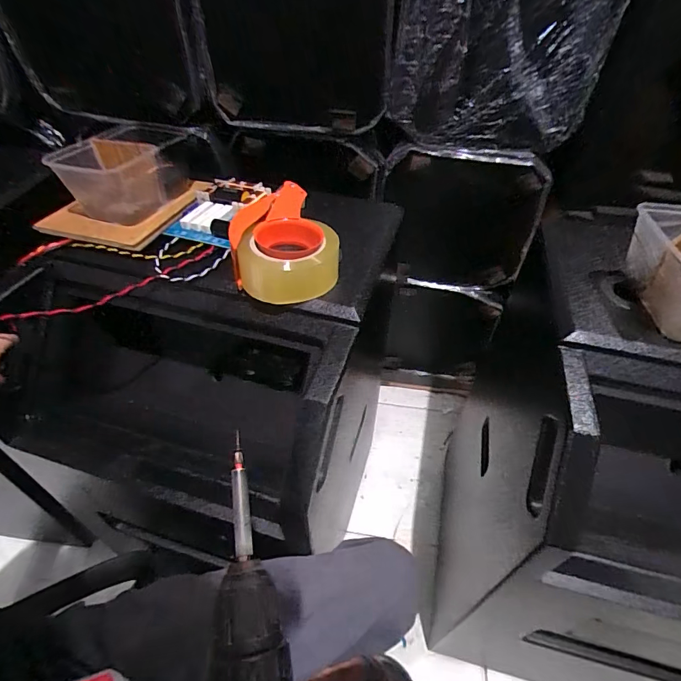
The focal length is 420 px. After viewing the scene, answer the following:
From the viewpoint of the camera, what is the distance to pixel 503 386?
1.230 m

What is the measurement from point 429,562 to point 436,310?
63.5cm

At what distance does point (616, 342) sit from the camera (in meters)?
0.454

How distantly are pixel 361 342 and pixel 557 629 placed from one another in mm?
835

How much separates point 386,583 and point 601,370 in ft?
1.128

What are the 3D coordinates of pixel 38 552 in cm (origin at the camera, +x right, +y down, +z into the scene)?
(-72.2, 50.6, 99.3)

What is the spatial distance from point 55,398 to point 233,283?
299mm

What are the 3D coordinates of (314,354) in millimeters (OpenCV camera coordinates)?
(-31, 17, 508)

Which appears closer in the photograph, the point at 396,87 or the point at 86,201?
the point at 86,201

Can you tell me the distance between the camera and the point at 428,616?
87.3 centimetres

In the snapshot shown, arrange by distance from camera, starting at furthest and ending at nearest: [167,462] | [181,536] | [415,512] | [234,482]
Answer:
1. [415,512]
2. [181,536]
3. [167,462]
4. [234,482]

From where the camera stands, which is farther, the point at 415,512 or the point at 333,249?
the point at 415,512

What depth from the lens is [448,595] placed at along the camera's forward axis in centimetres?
89.5

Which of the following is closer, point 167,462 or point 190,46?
point 167,462

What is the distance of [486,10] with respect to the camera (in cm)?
68.1

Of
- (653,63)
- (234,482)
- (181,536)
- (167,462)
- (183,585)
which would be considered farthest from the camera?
(653,63)

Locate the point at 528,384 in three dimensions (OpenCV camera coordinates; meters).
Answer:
(0.542, 0.126, 1.198)

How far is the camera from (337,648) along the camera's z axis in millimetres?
450

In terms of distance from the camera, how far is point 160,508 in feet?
1.788

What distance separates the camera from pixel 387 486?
1085 mm

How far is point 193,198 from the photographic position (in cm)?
61.2

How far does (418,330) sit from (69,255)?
0.901m

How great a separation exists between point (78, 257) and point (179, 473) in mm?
311
